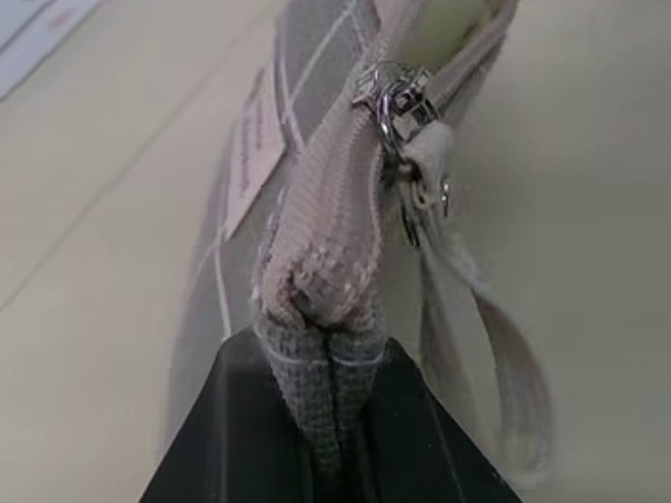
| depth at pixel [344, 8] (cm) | 13.6 |
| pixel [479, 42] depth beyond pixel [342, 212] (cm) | 5.7 |
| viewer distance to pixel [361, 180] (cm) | 8.2 |
